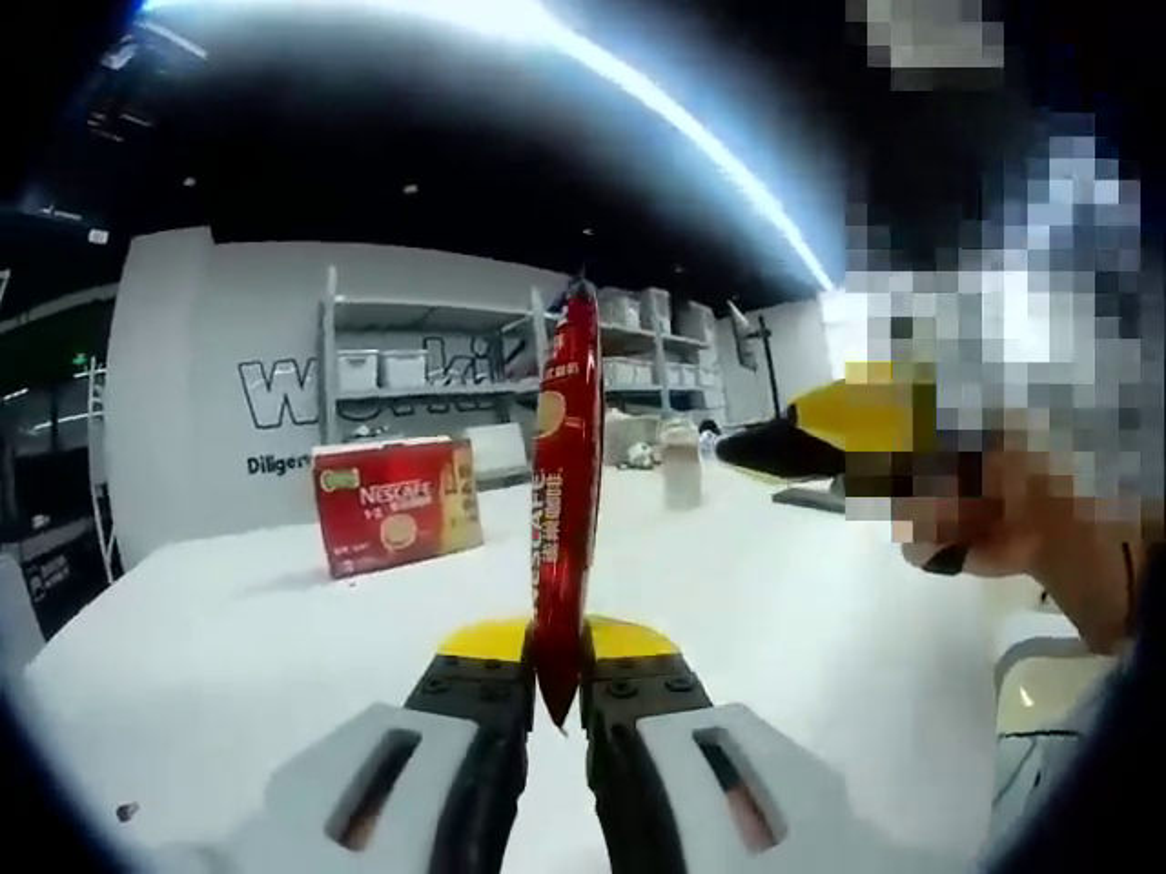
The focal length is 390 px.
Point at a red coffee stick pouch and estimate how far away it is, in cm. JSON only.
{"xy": [565, 492], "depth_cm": 10.2}
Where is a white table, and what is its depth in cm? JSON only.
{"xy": [276, 638], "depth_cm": 25.7}
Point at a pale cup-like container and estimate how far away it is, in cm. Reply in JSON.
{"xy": [684, 467], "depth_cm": 69.7}
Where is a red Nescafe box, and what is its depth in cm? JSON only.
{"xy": [392, 503], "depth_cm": 49.1}
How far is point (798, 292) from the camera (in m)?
3.957
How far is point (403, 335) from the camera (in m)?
2.641
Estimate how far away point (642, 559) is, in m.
0.461
